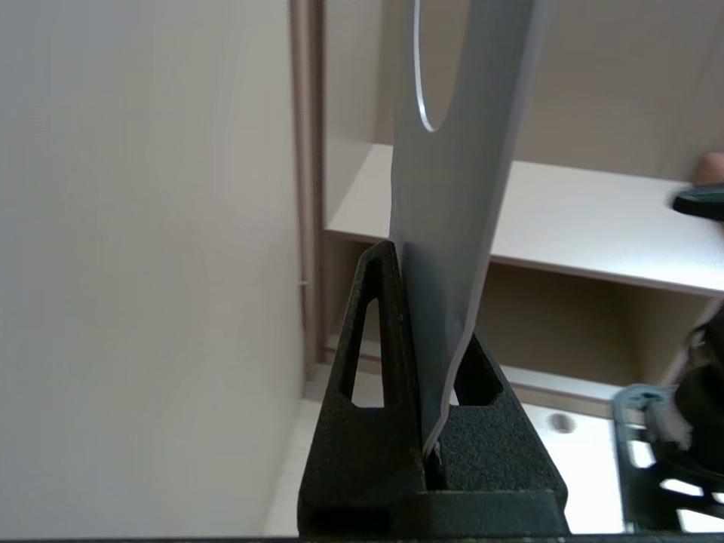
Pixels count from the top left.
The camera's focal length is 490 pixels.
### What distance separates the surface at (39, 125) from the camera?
0.28 meters.

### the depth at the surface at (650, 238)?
1.05 meters.

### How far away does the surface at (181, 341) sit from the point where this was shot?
0.49 meters.

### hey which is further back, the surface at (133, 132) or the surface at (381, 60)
The surface at (381, 60).

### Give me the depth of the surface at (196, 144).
0.47 meters.

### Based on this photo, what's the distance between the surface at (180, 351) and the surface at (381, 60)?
0.98 meters.

